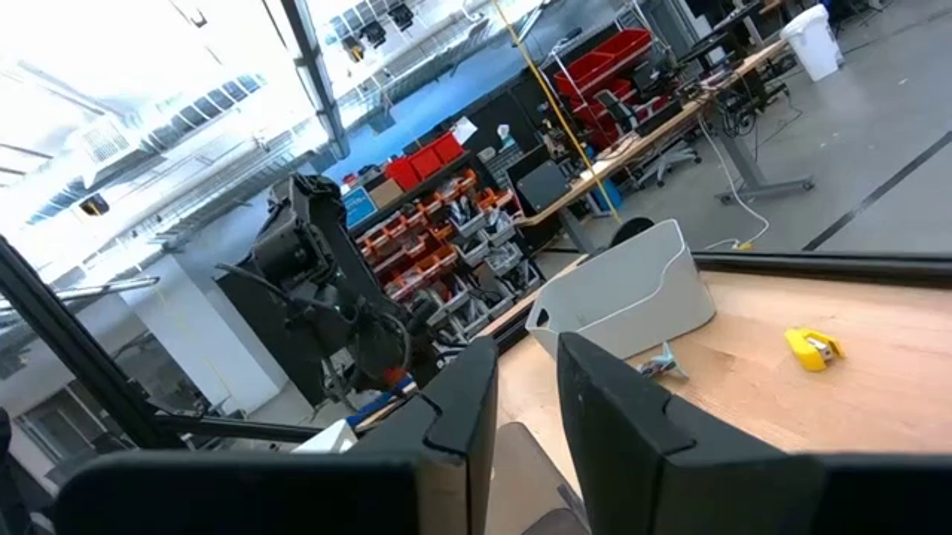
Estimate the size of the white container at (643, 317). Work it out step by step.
Physical size ≈ 18.6 cm
Edge pixels: (540, 344), (695, 266)
Size in the image = √((695 − 540)² + (344 − 266)²) = 174 px
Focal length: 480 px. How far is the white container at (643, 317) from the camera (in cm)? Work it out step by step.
Distance = focal length × physical size / size in the image = 480 × 18.6 / 174 = 51.3 cm
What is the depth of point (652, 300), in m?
0.485
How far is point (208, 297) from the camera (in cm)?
451.8
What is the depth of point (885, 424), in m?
0.283
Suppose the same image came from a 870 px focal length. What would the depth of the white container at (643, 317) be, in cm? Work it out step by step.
Distance = focal length × physical size / size in the image = 870 × 18.6 / 174 = 93.0 cm
